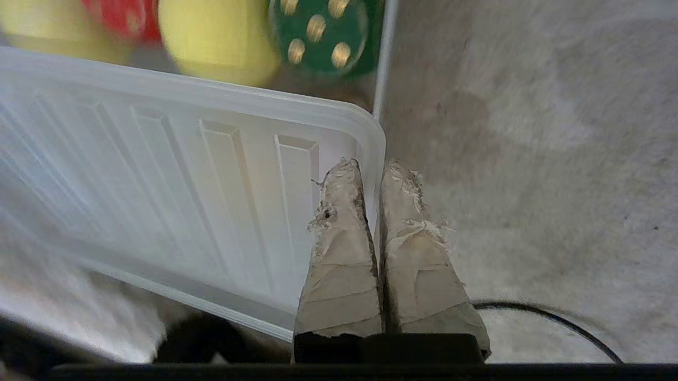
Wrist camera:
(1) depth from camera for the dark green die at (x=323, y=32)
I need it in cm. No need to be exact. Tell me briefly.
Solution: Estimated at 14cm.
(2) For the spot at pixel (x=577, y=275) and the spot at pixel (x=621, y=46), whose distance to the camera is larger? Answer in a sentence.
Solution: I'd go with the spot at pixel (x=577, y=275).
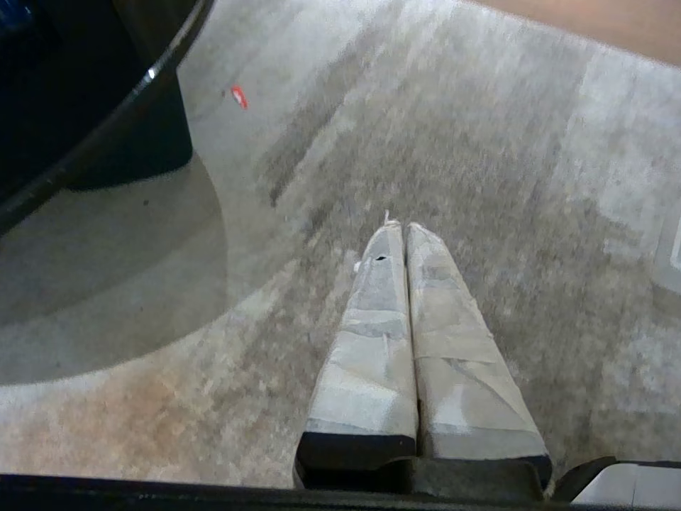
(3) depth from camera for the box at (x=678, y=248)
I need it in cm. No need to be exact. Tell me briefly.
Solution: Estimated at 68cm.
(4) For the spot at pixel (x=96, y=406) and the spot at pixel (x=347, y=54), whose distance to the camera is larger? Answer in a sentence.
Solution: I'd go with the spot at pixel (x=347, y=54).
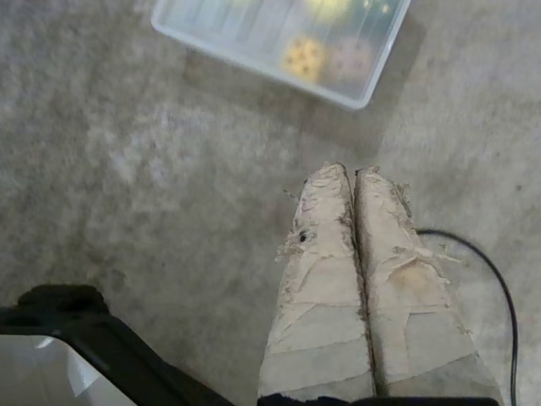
(5) depth from camera for the peach die at (x=350, y=61)
I need it in cm. No need to be exact. Tell me briefly.
Solution: Estimated at 51cm.
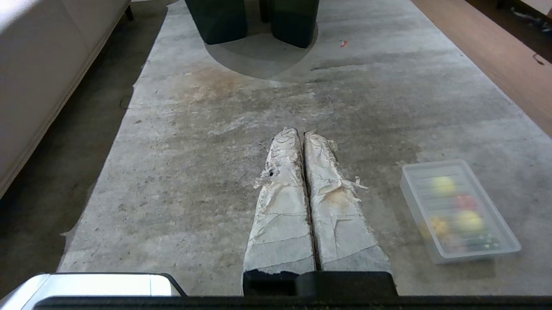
(6) depth from camera for the spot at pixel (x=211, y=269)
I need it in cm. No need to be exact. Tell me briefly.
Solution: Estimated at 69cm.
